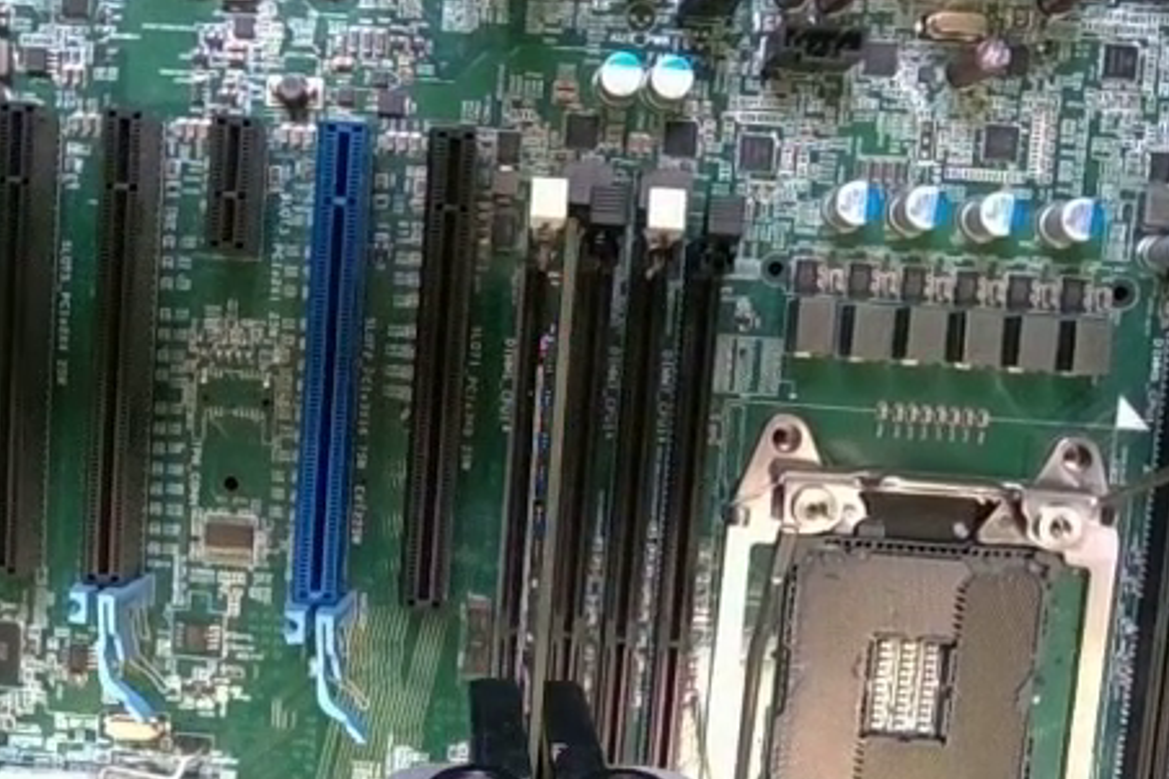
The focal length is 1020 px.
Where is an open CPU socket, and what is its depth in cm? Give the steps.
Position in the image: (911, 684)
Opposite edges: (720, 591), (1104, 663)
Apparent size = sqrt((1104 - 720)^2 + (663 - 591)^2) = 391 px
Physical size ≈ 7.7 cm
Depth = focal length * physical size / apparent size = 1020 * 7.7 / 391 = 20.1 cm
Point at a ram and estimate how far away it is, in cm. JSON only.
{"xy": [546, 619], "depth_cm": 19.3}
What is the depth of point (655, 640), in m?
0.20
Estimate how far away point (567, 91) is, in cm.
19.5
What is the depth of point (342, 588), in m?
0.20
